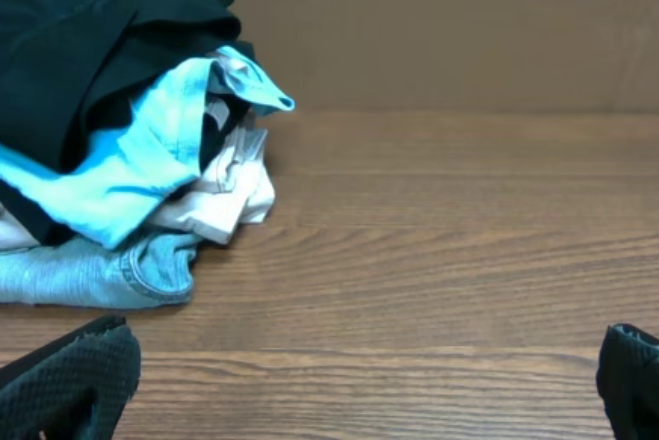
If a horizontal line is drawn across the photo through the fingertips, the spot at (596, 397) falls below it.
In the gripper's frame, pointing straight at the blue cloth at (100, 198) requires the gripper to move down.
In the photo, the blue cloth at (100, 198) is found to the left of the gripper.
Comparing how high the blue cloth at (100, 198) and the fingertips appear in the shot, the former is higher.
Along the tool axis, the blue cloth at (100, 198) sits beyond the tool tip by 7.4 inches.
